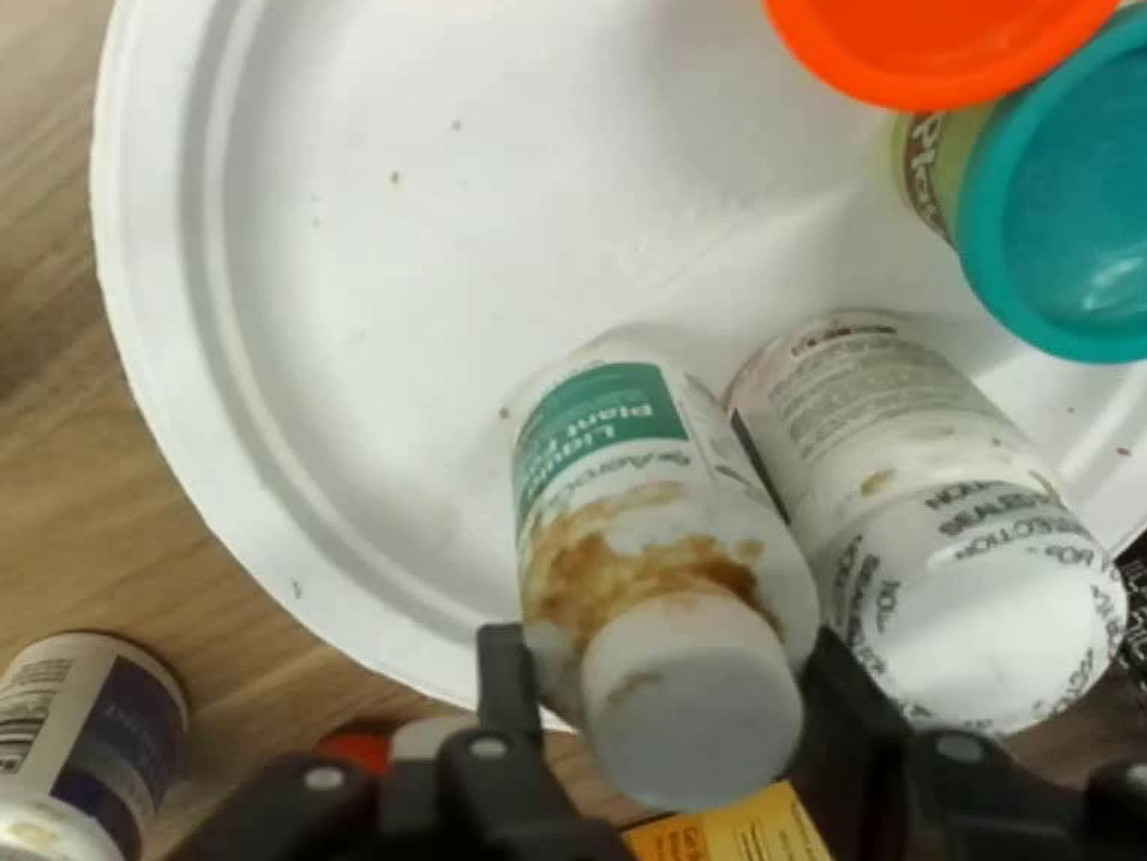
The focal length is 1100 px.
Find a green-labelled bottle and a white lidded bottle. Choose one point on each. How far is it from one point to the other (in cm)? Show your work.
Green-labelled bottle: at (643, 494), depth ~ 15.8 cm
White lidded bottle: at (897, 464), depth ~ 16.6 cm
Offset in the image plane ~ 4.0 cm
Depth offset = 16.6 - 15.8 = 0.8 cm
Straight-line distance = sqrt(offset in the image plane**2 + depth offset**2) = sqrt(4.0**2 + 0.8**2) = 4.1 cm
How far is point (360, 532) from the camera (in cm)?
22.6
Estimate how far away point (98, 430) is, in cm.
23.9
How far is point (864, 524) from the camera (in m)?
0.164
